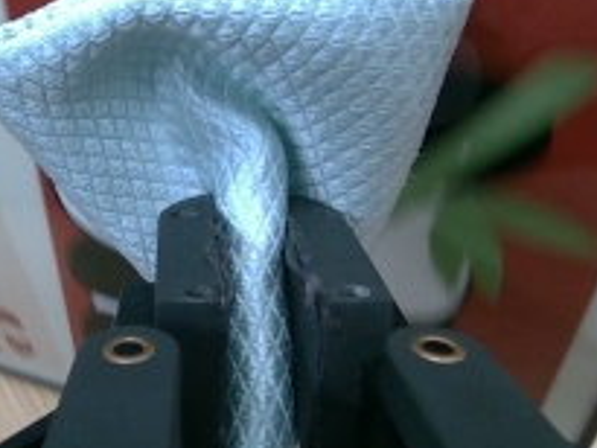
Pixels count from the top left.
The surface at (88, 88) and the surface at (1, 149) sit about 8.5 centimetres from each other.
Of the two, the surface at (1, 149) and the surface at (578, 135), the one nearest the camera is the surface at (578, 135).
The depth at the surface at (537, 80) is 11.0 centimetres.
The camera's distance to the surface at (65, 155) comes out to 9.4 centimetres.
